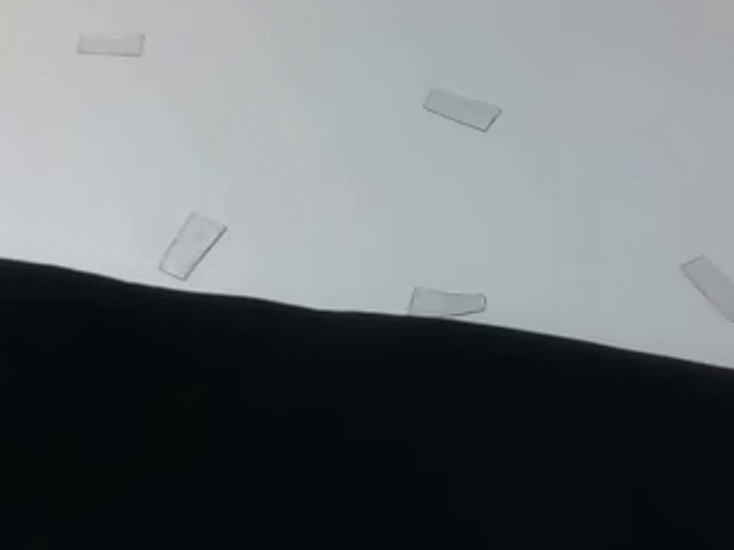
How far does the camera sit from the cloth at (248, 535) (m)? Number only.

0.50

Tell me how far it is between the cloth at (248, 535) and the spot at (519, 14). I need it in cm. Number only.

26

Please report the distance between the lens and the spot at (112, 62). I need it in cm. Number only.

63

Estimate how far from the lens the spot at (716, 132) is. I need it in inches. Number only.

23

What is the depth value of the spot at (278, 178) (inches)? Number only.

23

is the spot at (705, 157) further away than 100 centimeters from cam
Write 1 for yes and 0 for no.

0

